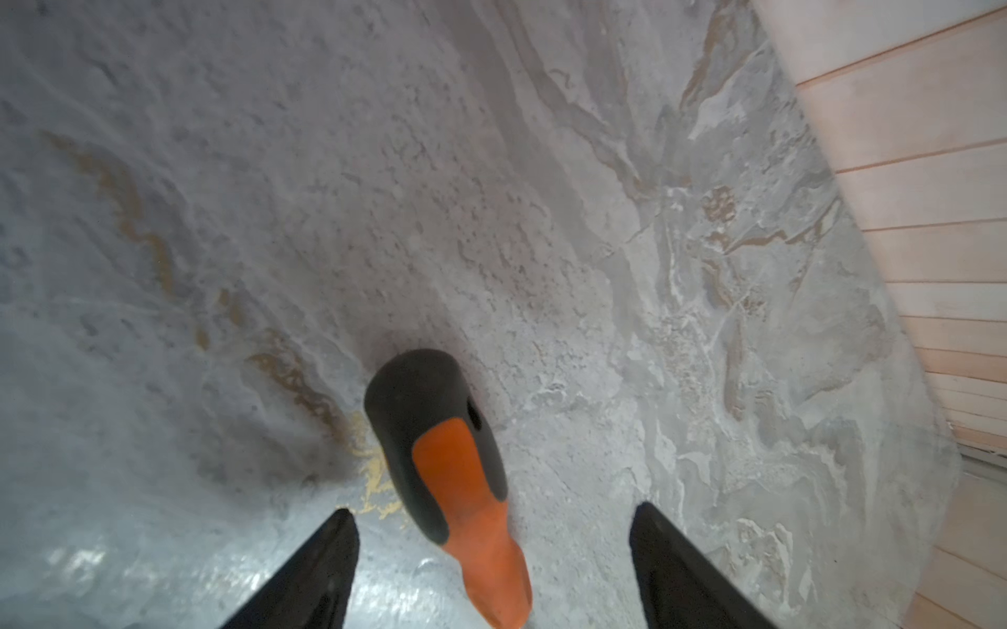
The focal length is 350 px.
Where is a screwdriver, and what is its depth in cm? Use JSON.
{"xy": [435, 437], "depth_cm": 8.5}
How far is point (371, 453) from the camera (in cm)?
10.9
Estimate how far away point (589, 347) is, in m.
0.142
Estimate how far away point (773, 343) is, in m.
0.206
